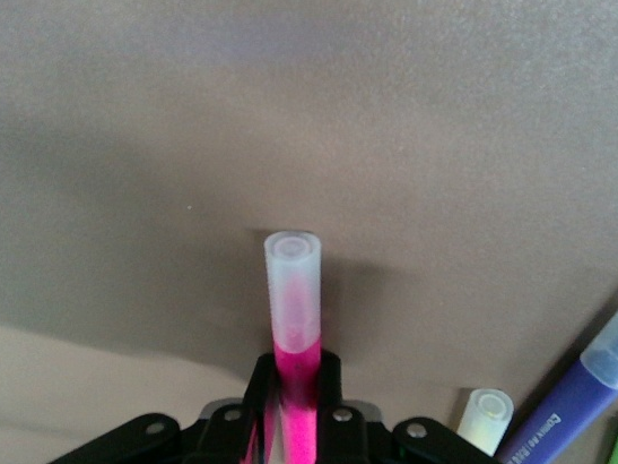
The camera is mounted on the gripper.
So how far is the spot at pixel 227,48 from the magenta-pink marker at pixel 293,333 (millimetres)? It's about 79 millimetres.
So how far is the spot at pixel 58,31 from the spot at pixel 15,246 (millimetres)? It's about 69 millimetres.
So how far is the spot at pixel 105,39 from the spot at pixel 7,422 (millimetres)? It's about 176 millimetres.
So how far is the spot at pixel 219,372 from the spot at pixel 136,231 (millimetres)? It's about 65 millimetres.
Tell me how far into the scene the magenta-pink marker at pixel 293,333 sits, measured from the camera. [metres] 0.130 metres or so.
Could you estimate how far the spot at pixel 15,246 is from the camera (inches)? The camera is 5.3 inches from the spot at pixel 15,246.
